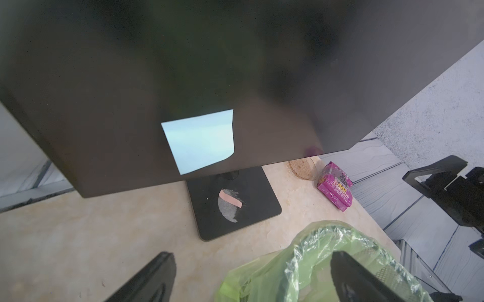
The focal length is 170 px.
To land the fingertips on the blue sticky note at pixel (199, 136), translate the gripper fifty-three millimetres left, nineteen millimetres up and one hundred twenty-one millimetres forward.
